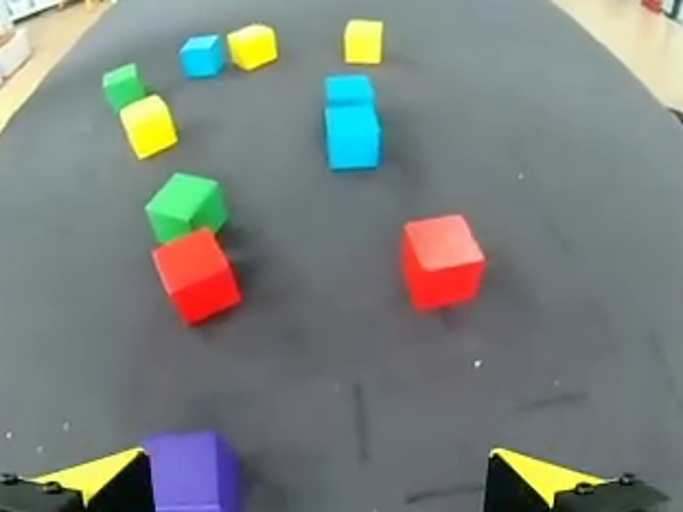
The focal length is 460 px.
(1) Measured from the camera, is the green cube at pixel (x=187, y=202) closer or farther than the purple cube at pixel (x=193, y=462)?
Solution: farther
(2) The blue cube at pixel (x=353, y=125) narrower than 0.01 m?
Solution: no
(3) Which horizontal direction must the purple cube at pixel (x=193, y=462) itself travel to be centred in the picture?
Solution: right
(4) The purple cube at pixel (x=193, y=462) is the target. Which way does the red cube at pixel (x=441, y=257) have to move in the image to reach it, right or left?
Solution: left
